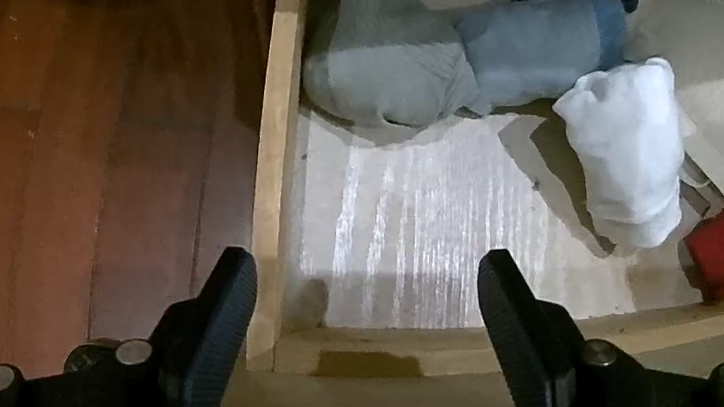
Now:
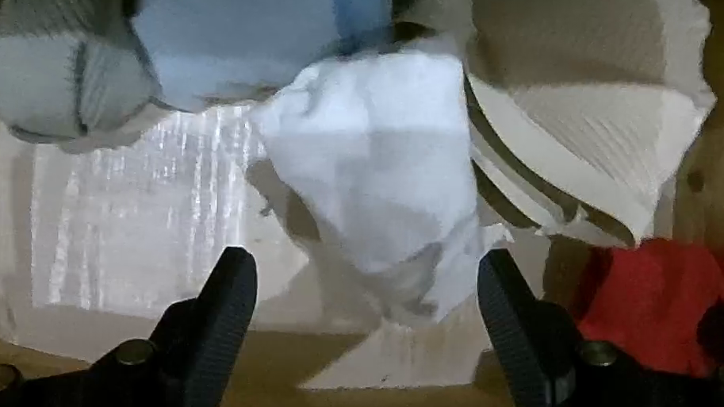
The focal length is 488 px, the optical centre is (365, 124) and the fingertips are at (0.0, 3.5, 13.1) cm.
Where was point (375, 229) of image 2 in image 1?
[637, 179]
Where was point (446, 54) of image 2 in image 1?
[668, 66]
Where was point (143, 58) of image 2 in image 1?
[475, 70]
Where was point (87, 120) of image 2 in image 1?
[440, 112]
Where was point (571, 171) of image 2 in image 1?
[704, 152]
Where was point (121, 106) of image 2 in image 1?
[456, 105]
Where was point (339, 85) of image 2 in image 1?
[618, 83]
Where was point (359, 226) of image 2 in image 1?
[629, 177]
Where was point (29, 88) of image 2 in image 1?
[401, 85]
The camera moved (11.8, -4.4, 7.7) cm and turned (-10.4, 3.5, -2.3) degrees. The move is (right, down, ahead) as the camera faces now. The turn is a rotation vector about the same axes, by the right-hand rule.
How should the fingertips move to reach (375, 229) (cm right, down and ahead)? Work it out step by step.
Match in image 1: (637, 179)
Lens distortion: too large to triangulate
Depth ≈ 13.6 cm
Right of the camera = (x - centre x) * depth / focal length = (375 - 365) * 13.6 / 488 = 0.3 cm
Down from the camera = (y - centre y) * depth / focal length = (229 - 124) * 13.6 / 488 = 2.9 cm
Offset = (right, down, depth) - fingertips = (0.3, 2.9, 13.6) - (0.0, 3.5, 13.1) = (0.3, -0.6, 0.5) cm
Between the fingers? maybe
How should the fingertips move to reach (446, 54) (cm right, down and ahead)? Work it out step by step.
Match in image 1: (668, 66)
Lens distortion: too large to triangulate
Depth ≈ 13.6 cm
Right of the camera = (x - centre x) * depth / focal length = (446 - 365) * 13.6 / 488 = 2.3 cm
Down from the camera = (y - centre y) * depth / focal length = (54 - 124) * 13.6 / 488 = -2.0 cm
Offset = (right, down, depth) - fingertips = (2.3, -2.0, 13.6) - (0.0, 3.5, 13.1) = (2.3, -5.5, 0.5) cm
Between the fingers? no
